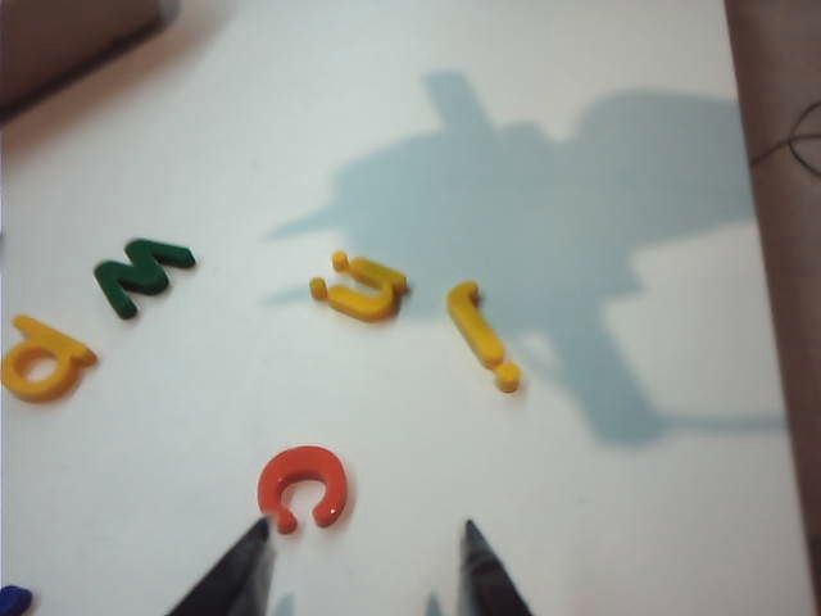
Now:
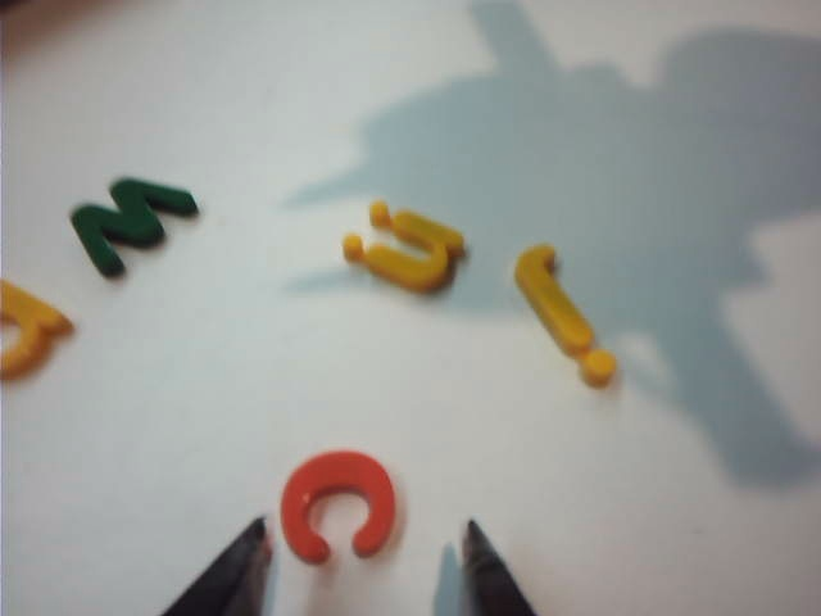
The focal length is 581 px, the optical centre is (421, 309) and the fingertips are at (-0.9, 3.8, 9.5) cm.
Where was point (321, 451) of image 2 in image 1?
[291, 447]
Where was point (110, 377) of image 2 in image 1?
[126, 396]
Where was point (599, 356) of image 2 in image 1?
[509, 367]
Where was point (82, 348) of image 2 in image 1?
[104, 375]
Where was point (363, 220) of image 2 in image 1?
[327, 265]
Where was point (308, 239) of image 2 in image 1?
[283, 282]
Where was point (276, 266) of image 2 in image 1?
[257, 304]
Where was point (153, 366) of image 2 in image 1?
[159, 386]
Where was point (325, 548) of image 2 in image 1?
[293, 521]
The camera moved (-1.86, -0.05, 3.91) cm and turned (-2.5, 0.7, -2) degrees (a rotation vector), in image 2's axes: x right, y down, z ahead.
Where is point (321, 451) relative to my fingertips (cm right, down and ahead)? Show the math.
Match in image 1: (291, 447)
Lens distortion: small
With the camera's turn undone = (291, 447) rotated by (2.5, -0.7, 2) degrees = (280, 416)
Parallax in x = 280 - 321 = -41 px
Pixels from centre = 280 - 421 = -141 px
Depth = (focal length * move right - pixels from centre * move ahead) / parallax = (581 * (-1.86) - (-141) * 3.91) / (-41) = (-1080.66 - (-551.31)) / (-41) = -529.35 / (-41) = 12.9 cm
Right of the camera = (x - centre x) * depth / focal length = (321 - 421) * 12.9 / 581 = -2.2 cm
Down from the camera = (y - centre y) * depth / focal length = (451 - 309) * 12.9 / 581 = 3.2 cm
From the fingertips = (right, down, depth) - fingertips = (-2.2, 3.2, 12.9) - (-0.9, 3.8, 9.5) = (-1.3, -0.6, 3.4) cm
Between the fingers? no
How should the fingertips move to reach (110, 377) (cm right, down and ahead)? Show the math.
Match in image 1: (126, 396)
Lens distortion: small
With the camera's turn undone = (126, 396) rotated by (2.5, -0.7, 2) degrees = (116, 360)
Parallax in y = 360 - 377 = -17 px
Pixels from centre = 360 - 309 = 51 px
Depth = (focal length * move down - pixels from centre * move ahead) / parallax = (581 * (-0.05) - 51 * 3.91) / (-17) = (-29.05 - 199.41) / (-17) = -228.46 / (-17) = 13.4 cm
Right of the camera = (x - centre x) * depth / focal length = (110 - 421) * 13.4 / 581 = -7.2 cm
Down from the camera = (y - centre y) * depth / focal length = (377 - 309) * 13.4 / 581 = 1.6 cm
From the fingertips = (right, down, depth) - fingertips = (-7.2, 1.6, 13.4) - (-0.9, 3.8, 9.5) = (-6.3, -2.2, 3.9) cm
Between the fingers? no
